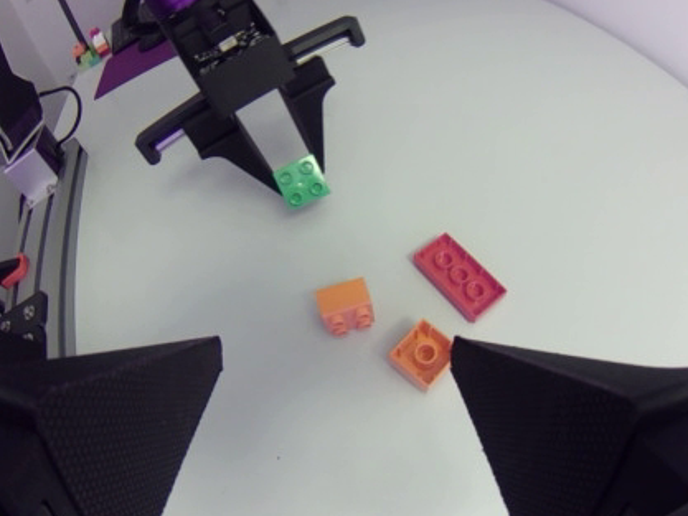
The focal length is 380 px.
> In terms of distance from the camera, does the spot at column 73, row 348 exceed the spot at column 144, row 197?
No
> Okay, the spot at column 423, row 23 versus the spot at column 609, row 213: which one's closer to the camera?
The spot at column 609, row 213
> Tell me the distance between the spot at column 423, row 23 and the spot at column 144, row 197. Report lengths in centimeters.
47.0 cm
> In terms of depth, which comes first from the camera: the spot at column 376, row 45 or the spot at column 438, row 358?
The spot at column 438, row 358
> Is the spot at column 489, row 66 out past 20 cm from the camera?
Yes
